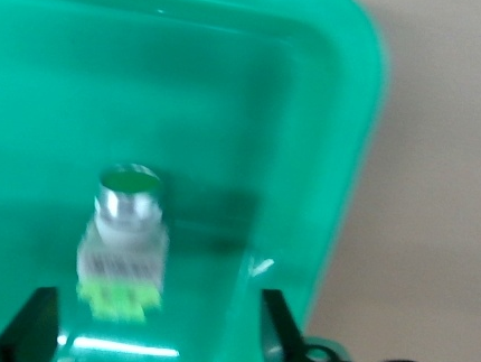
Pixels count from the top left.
Distance between end-effector fingertips and the green plastic tray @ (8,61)? [centimetres] A rough figure will do. Digits only. 12
